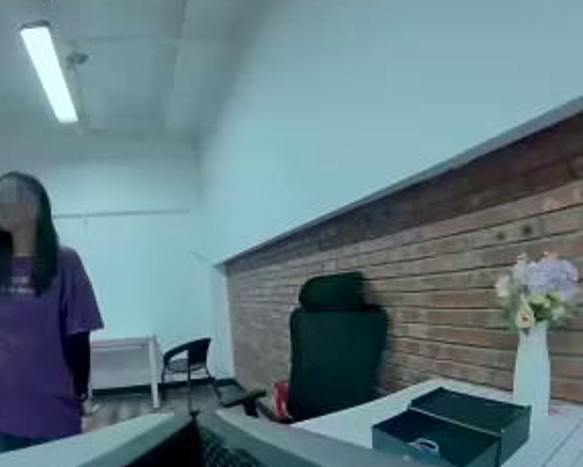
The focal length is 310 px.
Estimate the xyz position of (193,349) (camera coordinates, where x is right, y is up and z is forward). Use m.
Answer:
(-0.895, -1.109, 2.698)

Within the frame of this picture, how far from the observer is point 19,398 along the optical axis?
1.875 feet

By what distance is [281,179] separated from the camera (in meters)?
1.823

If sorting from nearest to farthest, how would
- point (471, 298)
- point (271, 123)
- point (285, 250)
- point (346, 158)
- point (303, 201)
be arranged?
point (471, 298) < point (346, 158) < point (303, 201) < point (271, 123) < point (285, 250)

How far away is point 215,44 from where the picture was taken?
90.05 inches

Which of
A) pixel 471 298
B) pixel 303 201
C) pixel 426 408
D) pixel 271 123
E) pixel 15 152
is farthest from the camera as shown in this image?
pixel 15 152

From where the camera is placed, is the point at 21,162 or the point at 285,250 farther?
the point at 21,162

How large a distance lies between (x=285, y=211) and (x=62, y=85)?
205.8 cm

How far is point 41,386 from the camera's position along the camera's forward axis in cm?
62.5

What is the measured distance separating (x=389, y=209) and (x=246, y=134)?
1.379 m

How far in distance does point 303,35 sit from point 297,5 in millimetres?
196

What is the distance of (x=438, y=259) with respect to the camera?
1080mm

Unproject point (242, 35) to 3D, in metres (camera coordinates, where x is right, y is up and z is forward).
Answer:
(-0.295, 1.521, 2.178)

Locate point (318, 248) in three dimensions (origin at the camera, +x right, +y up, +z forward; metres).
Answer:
(0.149, -0.084, 1.765)

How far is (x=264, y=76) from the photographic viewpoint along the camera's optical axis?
6.275ft

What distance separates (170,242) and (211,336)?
1201 millimetres

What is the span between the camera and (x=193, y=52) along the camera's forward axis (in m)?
2.353

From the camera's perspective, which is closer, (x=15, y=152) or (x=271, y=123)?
(x=271, y=123)

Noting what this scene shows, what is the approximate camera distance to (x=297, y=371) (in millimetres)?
1459

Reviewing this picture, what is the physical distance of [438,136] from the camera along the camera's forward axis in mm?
905

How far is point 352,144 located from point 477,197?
1.652ft

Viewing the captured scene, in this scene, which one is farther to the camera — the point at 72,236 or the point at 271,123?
the point at 72,236

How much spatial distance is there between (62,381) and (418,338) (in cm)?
123.9
